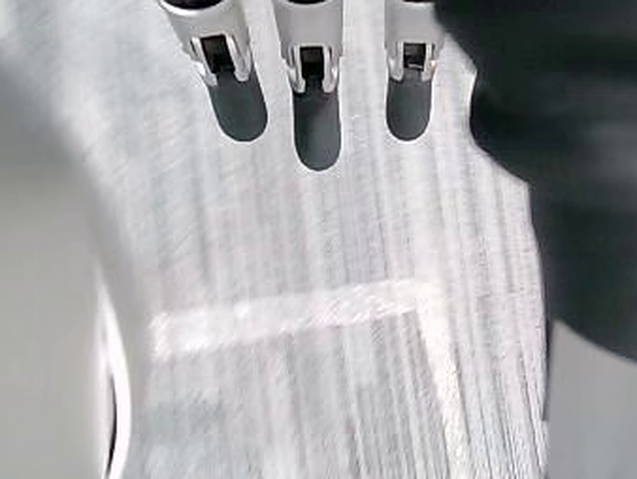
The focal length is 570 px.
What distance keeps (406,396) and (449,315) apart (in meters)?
0.101

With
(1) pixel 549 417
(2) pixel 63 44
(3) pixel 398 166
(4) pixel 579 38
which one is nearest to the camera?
(4) pixel 579 38

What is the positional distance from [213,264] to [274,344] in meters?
0.095

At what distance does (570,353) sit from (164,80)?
1.664 ft

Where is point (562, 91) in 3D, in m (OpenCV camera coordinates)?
(0.023, -0.014, 0.052)

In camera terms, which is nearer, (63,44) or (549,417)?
(549,417)

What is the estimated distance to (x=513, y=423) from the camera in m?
0.642

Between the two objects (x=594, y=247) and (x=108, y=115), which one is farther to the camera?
(x=108, y=115)

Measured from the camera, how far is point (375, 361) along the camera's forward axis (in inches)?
22.83

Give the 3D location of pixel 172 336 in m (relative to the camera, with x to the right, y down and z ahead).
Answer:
(-0.128, 0.085, 0.504)

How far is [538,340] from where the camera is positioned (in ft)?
2.182

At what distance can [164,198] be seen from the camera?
0.509 meters

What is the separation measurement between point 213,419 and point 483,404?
30.2 centimetres

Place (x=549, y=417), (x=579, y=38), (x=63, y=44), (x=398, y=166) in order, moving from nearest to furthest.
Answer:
1. (x=579, y=38)
2. (x=549, y=417)
3. (x=63, y=44)
4. (x=398, y=166)

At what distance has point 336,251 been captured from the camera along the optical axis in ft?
1.877

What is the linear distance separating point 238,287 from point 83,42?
25.0 cm

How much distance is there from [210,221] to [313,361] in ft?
0.550

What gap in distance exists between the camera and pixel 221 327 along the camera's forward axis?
0.522 m

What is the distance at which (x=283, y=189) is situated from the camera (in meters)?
0.554

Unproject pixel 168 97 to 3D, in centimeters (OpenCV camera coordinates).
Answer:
(-13.5, -12.9, 51.8)

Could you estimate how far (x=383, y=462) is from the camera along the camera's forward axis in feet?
1.888

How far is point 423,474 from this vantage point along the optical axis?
592mm

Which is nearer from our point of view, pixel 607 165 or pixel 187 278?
pixel 607 165
